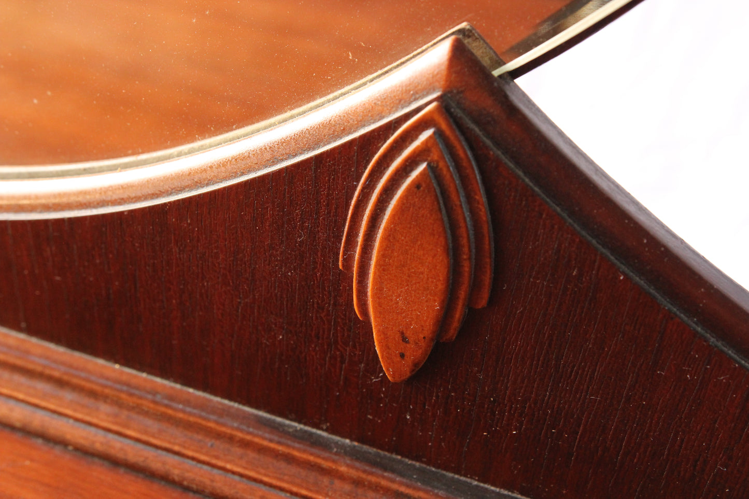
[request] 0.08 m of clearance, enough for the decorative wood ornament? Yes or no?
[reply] Yes.
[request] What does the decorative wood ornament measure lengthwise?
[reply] 0.063 m.
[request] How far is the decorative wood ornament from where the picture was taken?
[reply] 0.202 m.
